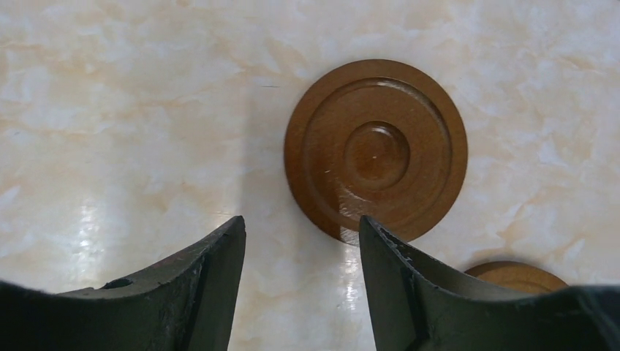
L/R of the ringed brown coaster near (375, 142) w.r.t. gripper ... right
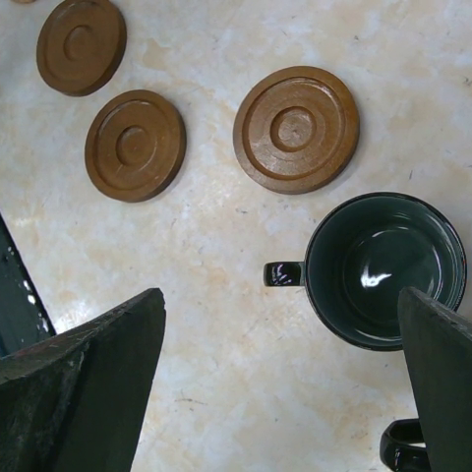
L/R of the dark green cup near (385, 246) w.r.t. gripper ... right
